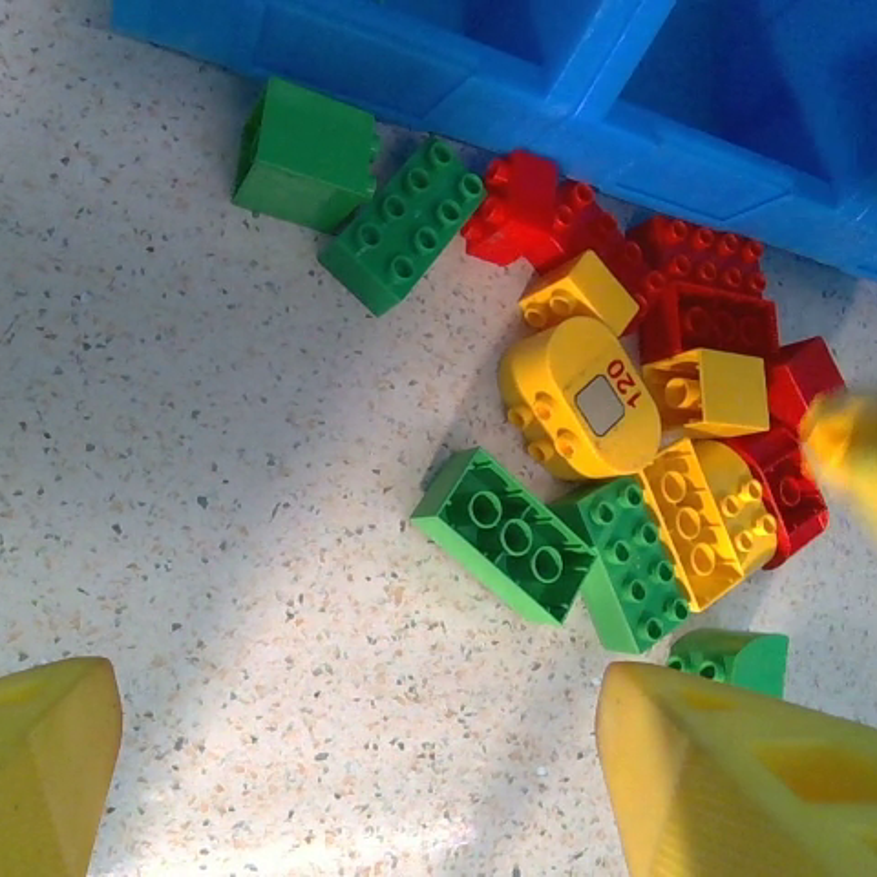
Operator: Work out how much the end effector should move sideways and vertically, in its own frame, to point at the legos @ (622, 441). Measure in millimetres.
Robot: Right 98 millimetres / down 48 millimetres
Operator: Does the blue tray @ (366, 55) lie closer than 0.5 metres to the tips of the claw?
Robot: Yep
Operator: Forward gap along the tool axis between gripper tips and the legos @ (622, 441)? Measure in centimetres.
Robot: 16.9 centimetres
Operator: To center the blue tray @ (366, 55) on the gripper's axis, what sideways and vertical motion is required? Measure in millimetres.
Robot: Right 1 millimetre, up 79 millimetres
